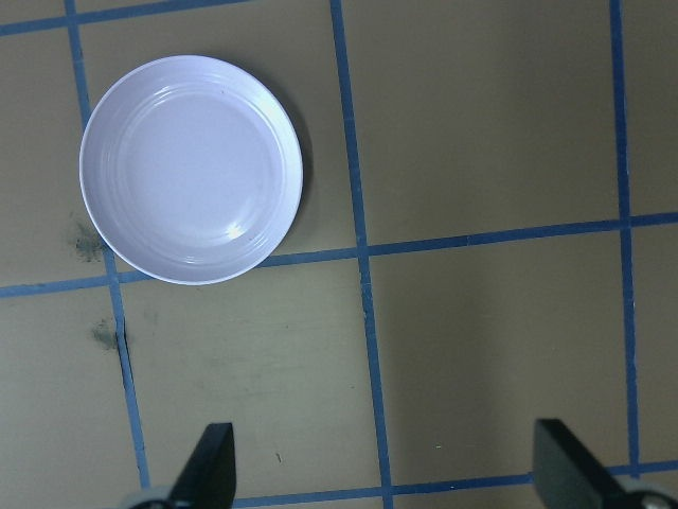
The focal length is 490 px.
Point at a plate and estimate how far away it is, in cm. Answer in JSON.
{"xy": [192, 172], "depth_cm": 45.5}
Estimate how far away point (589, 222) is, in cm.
45.0
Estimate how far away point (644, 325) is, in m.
0.46
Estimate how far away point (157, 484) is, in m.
0.49
